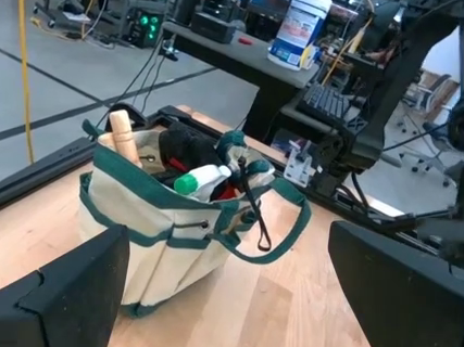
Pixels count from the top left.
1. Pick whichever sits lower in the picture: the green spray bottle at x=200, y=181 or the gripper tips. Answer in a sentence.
The gripper tips are lower in the picture.
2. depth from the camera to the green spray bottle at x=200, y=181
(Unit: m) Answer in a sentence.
I'd estimate 0.288 metres.
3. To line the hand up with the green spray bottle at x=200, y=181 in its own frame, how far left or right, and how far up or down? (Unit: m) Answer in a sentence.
Go 0.006 metres to the left and 0.049 metres down.
